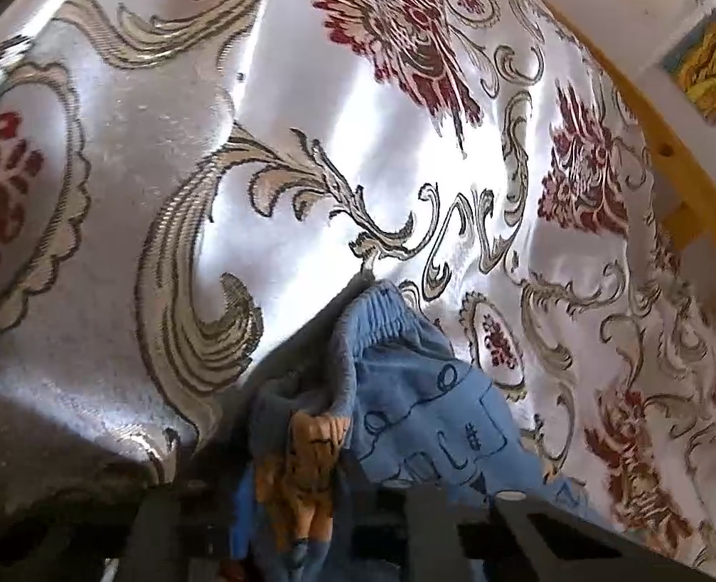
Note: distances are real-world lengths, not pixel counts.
Find the distance between the spot at (643, 2) and the spot at (20, 498). 0.860 meters.
please estimate depth for the spot at (671, 161) 0.649 meters.
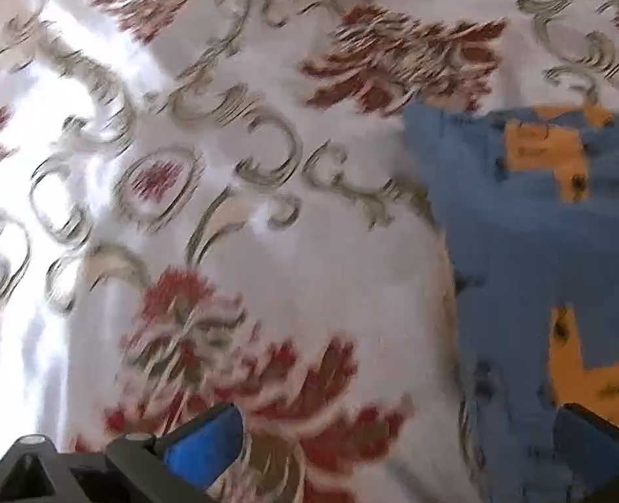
Find the distance between the spot at (31, 210) and the spot at (95, 72). 0.150 meters.
please estimate depth for the spot at (109, 359) 0.235 meters.
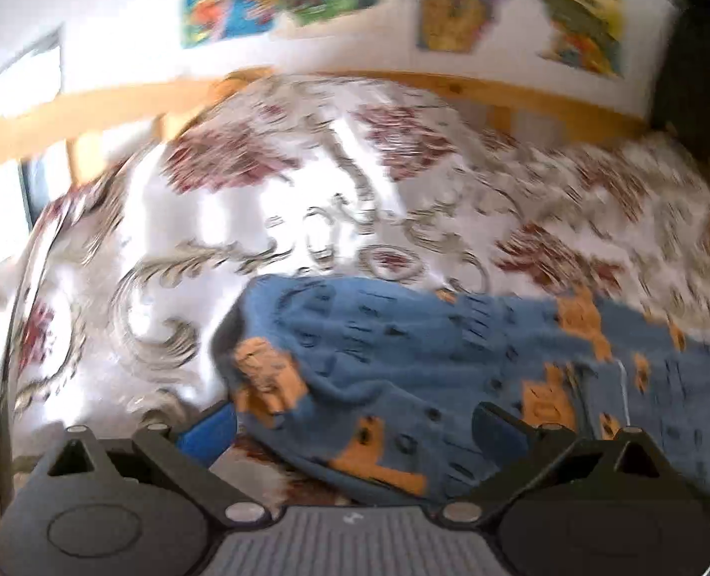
Find the distance between the spot at (463, 433) and the spot at (326, 337). 0.099 meters.
please estimate depth for the spot at (436, 12) 0.632 meters.
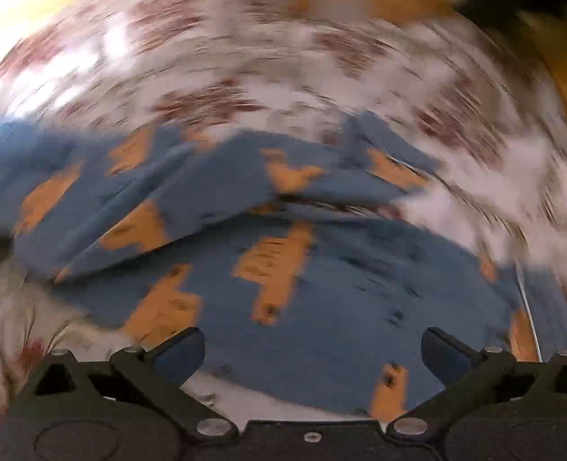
Find the distance between the spot at (349, 416) and the spot at (292, 63). 0.493 meters.
please estimate depth for the spot at (137, 30) 0.504 meters.
